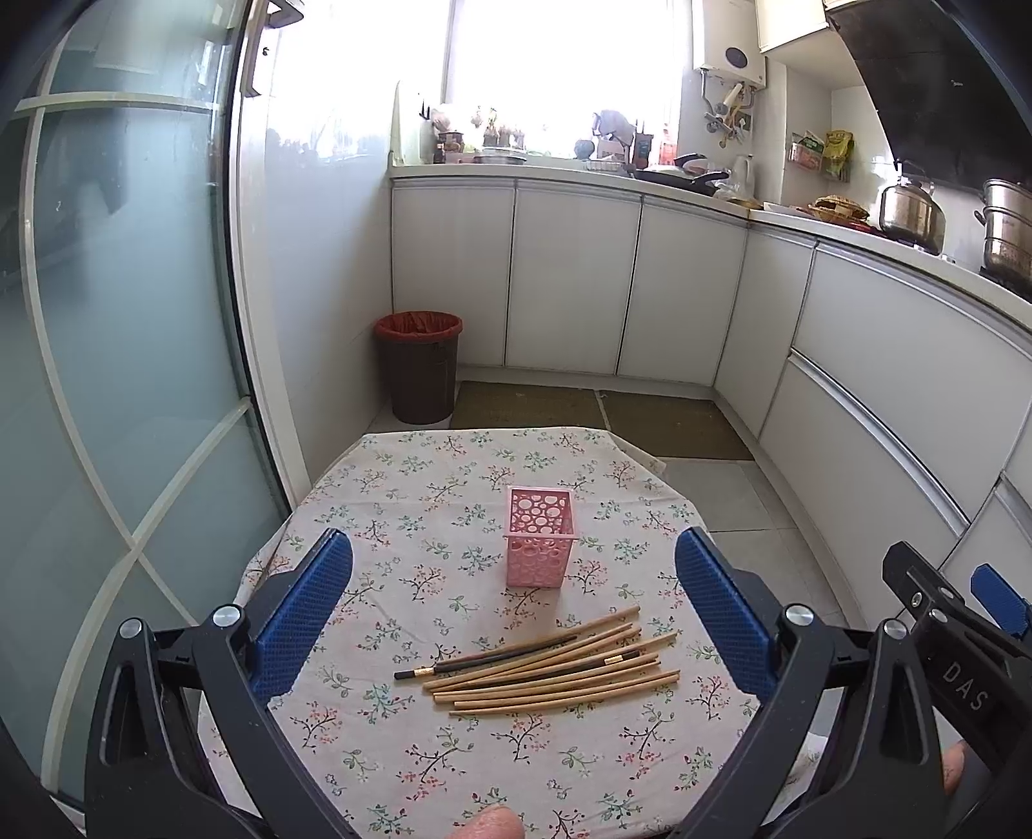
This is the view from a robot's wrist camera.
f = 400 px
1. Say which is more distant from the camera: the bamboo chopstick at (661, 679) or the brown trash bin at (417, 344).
brown trash bin
